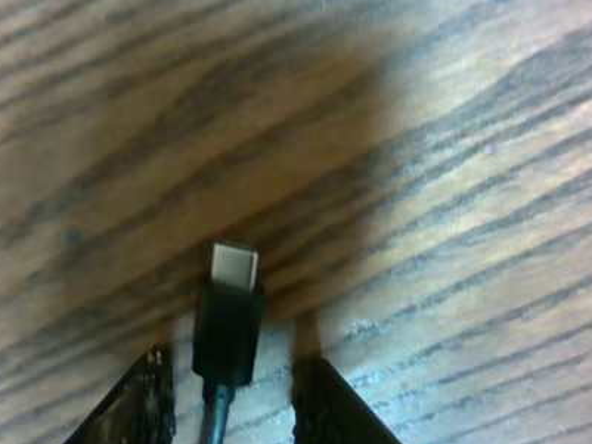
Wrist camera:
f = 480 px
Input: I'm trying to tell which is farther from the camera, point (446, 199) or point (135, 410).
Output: point (446, 199)
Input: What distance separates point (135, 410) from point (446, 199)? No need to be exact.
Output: roughly 6 cm
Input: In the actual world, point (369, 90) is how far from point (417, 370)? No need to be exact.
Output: roughly 6 cm
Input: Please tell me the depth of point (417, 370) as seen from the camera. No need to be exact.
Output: roughly 10 cm
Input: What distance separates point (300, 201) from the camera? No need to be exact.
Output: roughly 9 cm
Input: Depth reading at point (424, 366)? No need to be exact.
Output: roughly 10 cm
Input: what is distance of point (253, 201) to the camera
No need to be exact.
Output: roughly 9 cm
